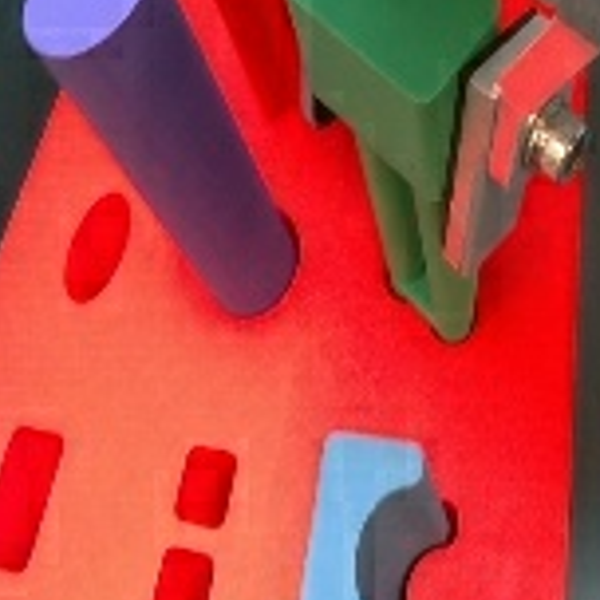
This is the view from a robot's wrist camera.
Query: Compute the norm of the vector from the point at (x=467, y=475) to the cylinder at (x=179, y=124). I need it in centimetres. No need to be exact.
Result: 11 centimetres
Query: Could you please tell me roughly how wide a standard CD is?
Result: A standard CD is about 12 centimetres across.
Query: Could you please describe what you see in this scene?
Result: A red board with several cut-out holes fills most of the view, with a purple rod standing on it at an angle. On the right is a green part with a grey bracket and a shiny metal screw beside it. A light blue piece with a dark curved notch is near the bottom.
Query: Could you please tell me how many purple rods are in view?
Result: Just one.
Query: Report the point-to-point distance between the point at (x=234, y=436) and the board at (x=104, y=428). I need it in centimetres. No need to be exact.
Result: 5 centimetres
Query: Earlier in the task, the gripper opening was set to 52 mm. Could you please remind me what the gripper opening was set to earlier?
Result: The gripper opening was set to 52 mm.
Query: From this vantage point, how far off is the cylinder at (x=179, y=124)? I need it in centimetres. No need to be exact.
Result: 17 centimetres
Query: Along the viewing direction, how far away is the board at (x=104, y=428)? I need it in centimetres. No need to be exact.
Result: 23 centimetres
